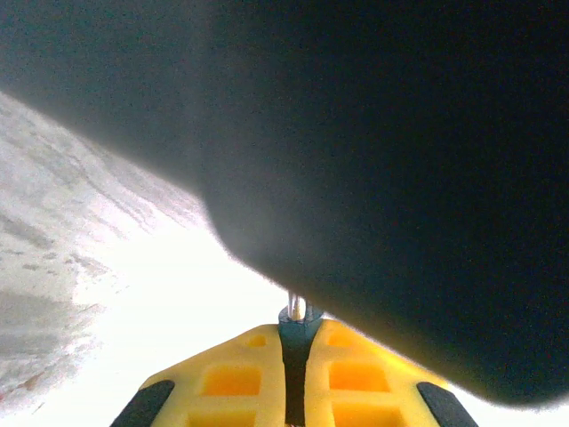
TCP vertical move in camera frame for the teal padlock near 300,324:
up
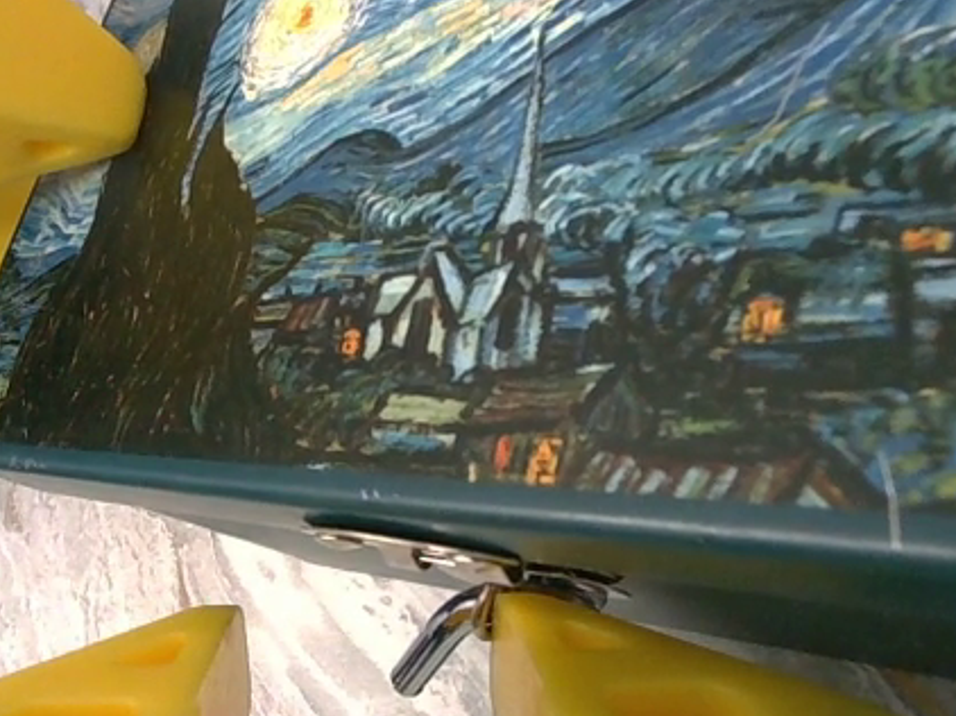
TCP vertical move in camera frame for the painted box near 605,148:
up
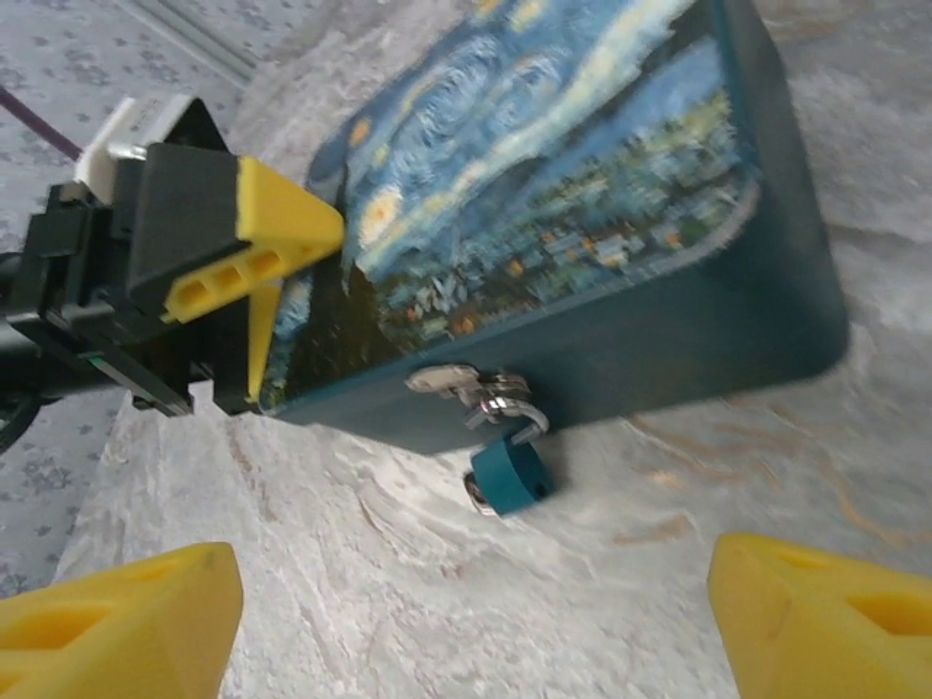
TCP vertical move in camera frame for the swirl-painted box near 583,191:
up
